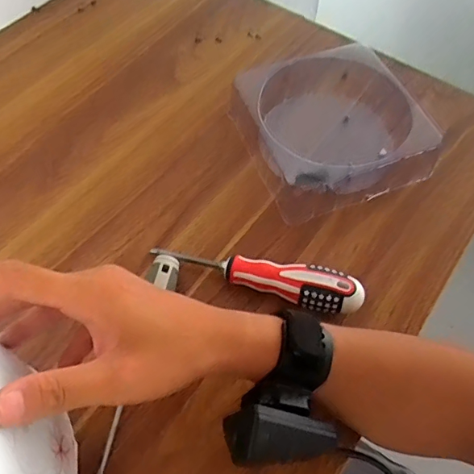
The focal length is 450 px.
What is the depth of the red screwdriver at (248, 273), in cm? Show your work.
Opposite edges: (151, 249), (359, 308)
Real size across the line of sight ≈ 18.5 cm
Size in pixels = √((359 − 151)² + (308 − 249)²) = 216 px
Distance = focal length × real size ÷ size in pixels = 450 × 18.5 ÷ 216 = 38.5 cm
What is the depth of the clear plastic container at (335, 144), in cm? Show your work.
Opposite edges: (254, 161), (416, 100)
Real size across the line of sight ≈ 18.2 cm
Size in pixels = √((416 − 254)² + (161 − 100)²) = 173 px
Distance = focal length × real size ÷ size in pixels = 450 × 18.2 ÷ 173 = 47.3 cm
